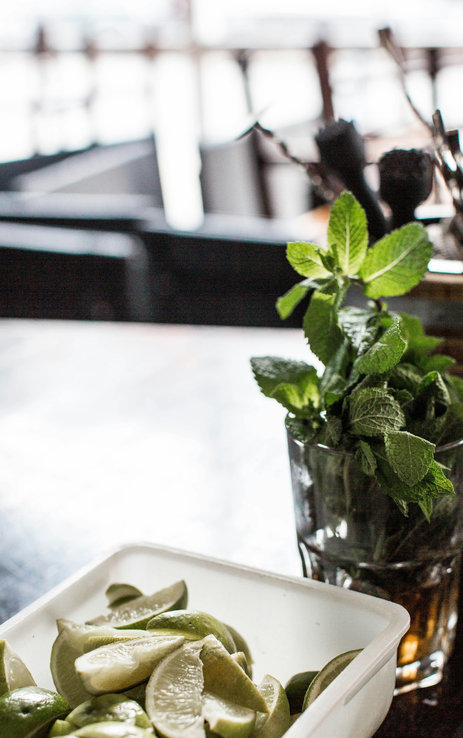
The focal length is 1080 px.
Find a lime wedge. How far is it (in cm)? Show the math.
Position in the image: (124, 663)
Endpoints: (81, 680), (183, 640)
Size in the image = √((183 - 81)² + (680 - 640)²) = 110 px
True size ≈ 4.7 cm
Depth = focal length × true size / size in the image = 1080 × 4.7 / 110 = 46.1 cm
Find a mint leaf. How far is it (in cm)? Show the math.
Position in the image: (348, 233)
Endpoints: (345, 191), (351, 274)
Size in the image = √((351 - 345)² + (274 - 191)²) = 83 px
True size ≈ 4.2 cm
Depth = focal length × true size / size in the image = 1080 × 4.2 / 83 = 54.7 cm
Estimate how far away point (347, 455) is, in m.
0.52
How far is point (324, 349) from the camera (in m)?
0.55
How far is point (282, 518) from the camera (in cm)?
72.5
